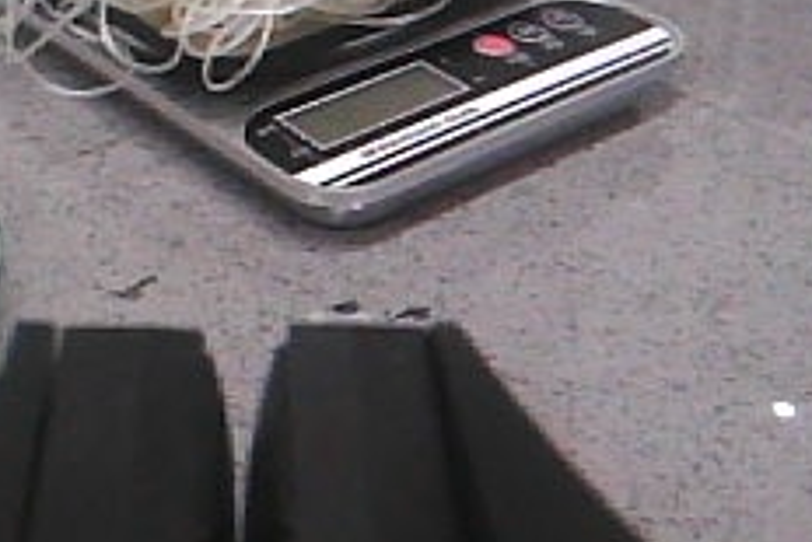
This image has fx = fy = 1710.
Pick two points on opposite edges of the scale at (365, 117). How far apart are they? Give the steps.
True span ≈ 15.4 cm
Edges: (177, 127), (666, 23)
Span in pixels = √((666 - 177)² + (127 - 23)²) = 500 px
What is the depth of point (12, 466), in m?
0.095
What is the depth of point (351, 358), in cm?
11.0
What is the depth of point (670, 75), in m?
0.539
